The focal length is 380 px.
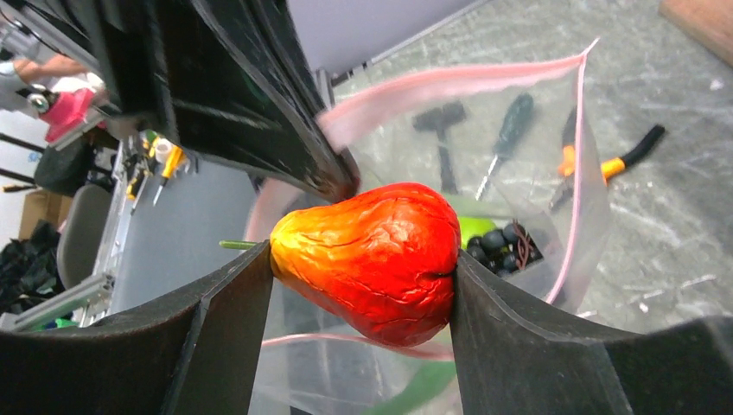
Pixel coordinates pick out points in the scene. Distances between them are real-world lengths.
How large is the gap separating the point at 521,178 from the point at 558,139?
0.07 meters

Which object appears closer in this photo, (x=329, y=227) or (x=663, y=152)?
(x=329, y=227)

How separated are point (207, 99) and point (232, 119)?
0.041 feet

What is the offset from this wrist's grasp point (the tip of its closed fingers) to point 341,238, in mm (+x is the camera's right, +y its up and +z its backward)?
(-5, 8, 24)

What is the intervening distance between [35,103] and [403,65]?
1151mm

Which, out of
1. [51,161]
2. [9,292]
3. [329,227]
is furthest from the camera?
[9,292]

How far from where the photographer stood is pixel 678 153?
0.38 metres

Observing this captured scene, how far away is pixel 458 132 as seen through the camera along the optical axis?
51.3cm

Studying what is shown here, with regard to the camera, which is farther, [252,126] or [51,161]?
[51,161]

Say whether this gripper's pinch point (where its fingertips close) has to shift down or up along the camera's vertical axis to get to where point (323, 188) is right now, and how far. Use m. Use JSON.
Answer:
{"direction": "up", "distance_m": 0.026}

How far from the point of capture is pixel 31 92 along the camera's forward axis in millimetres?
1088

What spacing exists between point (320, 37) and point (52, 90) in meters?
0.99

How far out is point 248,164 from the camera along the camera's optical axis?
163mm

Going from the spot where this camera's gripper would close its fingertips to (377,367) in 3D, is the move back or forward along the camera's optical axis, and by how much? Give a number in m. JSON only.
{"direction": "forward", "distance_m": 0.262}

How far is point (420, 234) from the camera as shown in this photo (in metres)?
0.12

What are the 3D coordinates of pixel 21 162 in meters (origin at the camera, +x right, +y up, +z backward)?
(-1.474, 0.179, -1.553)

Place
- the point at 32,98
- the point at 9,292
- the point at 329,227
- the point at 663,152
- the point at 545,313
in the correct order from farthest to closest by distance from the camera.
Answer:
the point at 9,292
the point at 32,98
the point at 663,152
the point at 329,227
the point at 545,313

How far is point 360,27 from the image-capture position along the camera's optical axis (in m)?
0.68

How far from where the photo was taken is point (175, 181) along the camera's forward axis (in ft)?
2.56

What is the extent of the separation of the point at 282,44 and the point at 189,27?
0.112 ft

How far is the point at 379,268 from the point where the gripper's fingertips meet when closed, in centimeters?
3.2

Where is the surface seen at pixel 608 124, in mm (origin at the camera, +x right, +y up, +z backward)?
(270, 94, -427)

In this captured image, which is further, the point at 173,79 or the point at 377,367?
the point at 377,367

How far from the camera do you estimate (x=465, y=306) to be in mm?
109

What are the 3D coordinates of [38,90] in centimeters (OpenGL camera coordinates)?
(-99.4, 34.2, -110.1)

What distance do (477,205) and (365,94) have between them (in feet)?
1.08

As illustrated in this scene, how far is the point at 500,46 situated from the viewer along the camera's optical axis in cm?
55.9
